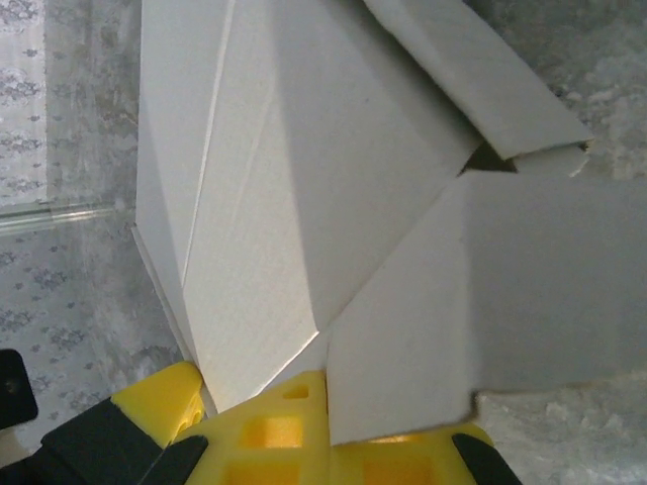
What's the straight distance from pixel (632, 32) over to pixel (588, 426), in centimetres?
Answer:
8.4 cm.
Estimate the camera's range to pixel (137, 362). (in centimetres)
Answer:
43.3 cm.
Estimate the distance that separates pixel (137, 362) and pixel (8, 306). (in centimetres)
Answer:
40.6 cm.
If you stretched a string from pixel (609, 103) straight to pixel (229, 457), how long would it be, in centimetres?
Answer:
9.3 cm.
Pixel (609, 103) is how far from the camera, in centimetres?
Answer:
7.6 cm.
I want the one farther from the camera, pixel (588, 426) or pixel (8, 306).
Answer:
Pixel (8, 306).
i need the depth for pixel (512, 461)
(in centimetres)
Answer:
10.8 cm.
